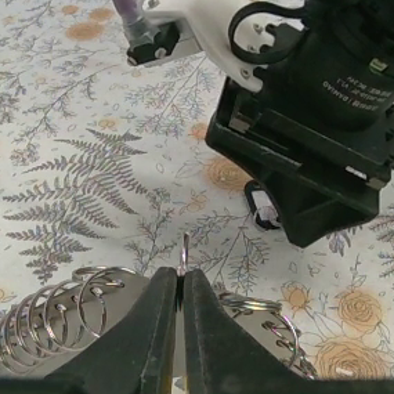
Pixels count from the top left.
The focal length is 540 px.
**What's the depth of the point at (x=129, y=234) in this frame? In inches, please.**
14.4

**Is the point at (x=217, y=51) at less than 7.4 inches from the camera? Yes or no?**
no

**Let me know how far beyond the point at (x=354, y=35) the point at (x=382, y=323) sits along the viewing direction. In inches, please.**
3.5

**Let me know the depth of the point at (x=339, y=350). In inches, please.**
12.0

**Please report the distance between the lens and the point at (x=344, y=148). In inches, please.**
10.3

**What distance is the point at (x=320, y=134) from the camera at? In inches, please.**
10.2

